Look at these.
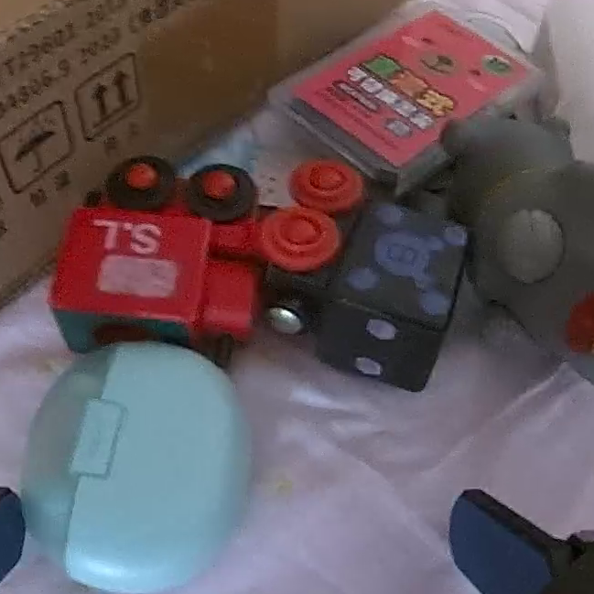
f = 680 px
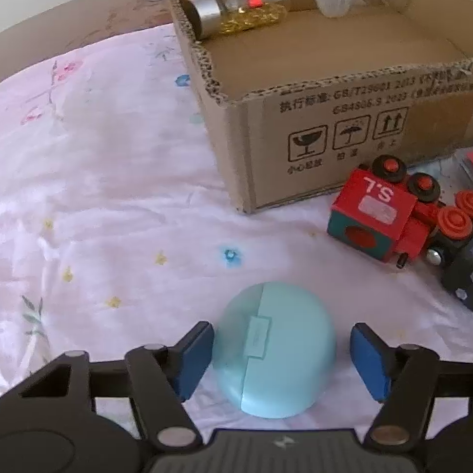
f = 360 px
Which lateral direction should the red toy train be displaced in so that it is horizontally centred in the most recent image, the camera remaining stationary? Left
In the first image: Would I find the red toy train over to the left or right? Left
